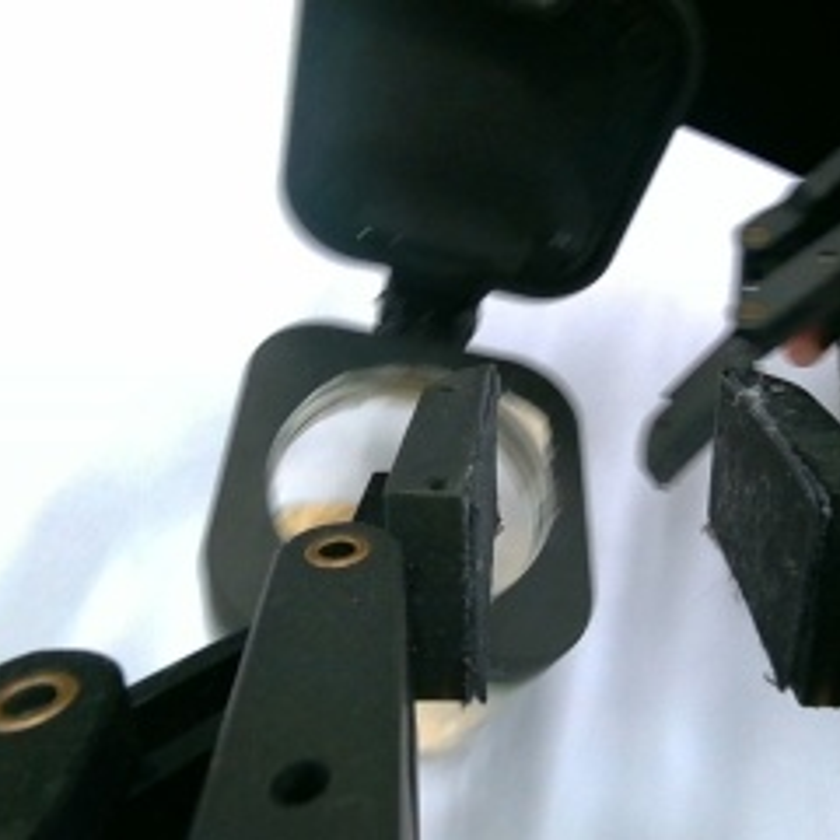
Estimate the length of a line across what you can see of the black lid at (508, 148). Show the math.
Actual size ≈ 7.5 cm
Endpoints: (288, 148), (663, 148)
Size in pixels = 663 - 288 = 375 px
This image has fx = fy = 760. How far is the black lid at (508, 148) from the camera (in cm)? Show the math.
Distance = focal length * actual size / size in pixels = 760 * 7.5 / 375 = 15.2 cm
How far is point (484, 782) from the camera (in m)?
0.205
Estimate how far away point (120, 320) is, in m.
0.246
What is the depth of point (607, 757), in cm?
21.9
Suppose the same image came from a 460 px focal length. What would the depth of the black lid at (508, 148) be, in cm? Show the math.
Distance = focal length * actual size / size in pixels = 460 * 7.5 / 375 = 9.2 cm
